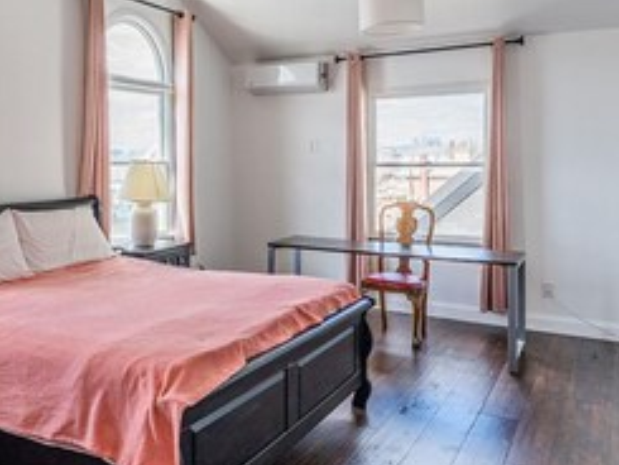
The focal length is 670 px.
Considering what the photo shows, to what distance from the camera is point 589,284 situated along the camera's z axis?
5648 mm

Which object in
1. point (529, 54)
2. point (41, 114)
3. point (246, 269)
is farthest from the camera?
point (246, 269)

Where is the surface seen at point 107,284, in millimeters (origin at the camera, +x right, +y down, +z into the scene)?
(-1082, 276, 3461)

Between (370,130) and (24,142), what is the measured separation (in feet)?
10.4

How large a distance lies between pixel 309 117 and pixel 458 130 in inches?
49.9

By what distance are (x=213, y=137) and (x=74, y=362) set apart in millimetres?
4163

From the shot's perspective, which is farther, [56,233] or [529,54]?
[529,54]

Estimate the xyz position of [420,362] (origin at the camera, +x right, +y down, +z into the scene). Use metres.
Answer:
(0.65, 0.82, 4.76)

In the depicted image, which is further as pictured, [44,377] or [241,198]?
[241,198]

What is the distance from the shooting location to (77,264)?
3918mm

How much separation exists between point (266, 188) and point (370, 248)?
5.50 feet

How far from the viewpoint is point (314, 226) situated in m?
6.41

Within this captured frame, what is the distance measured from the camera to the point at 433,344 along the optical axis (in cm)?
520

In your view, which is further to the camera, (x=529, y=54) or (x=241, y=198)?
(x=241, y=198)

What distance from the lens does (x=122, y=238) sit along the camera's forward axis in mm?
5211

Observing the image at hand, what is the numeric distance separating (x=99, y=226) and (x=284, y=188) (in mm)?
2404

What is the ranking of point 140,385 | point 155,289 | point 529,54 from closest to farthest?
point 140,385 < point 155,289 < point 529,54

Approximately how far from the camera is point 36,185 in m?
4.17

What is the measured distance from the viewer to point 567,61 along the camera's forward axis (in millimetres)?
5553

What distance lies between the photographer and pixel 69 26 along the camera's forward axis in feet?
14.2

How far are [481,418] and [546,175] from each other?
97.1 inches

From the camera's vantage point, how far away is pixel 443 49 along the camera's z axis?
5812 mm

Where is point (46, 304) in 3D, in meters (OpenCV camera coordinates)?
(-1.19, 0.33, 2.90)
